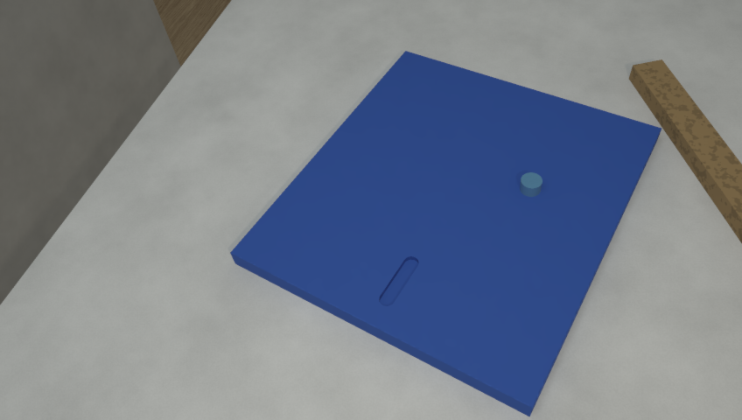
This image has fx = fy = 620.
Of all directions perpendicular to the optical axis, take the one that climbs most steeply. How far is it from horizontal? Approx. 39 deg
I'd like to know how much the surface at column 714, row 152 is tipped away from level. Approx. 0 deg
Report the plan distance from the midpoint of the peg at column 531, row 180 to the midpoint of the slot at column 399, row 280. Approx. 10 centimeters
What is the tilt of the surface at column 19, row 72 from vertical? Approx. 0 deg
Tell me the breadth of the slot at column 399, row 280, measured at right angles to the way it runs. Approx. 1 centimeter
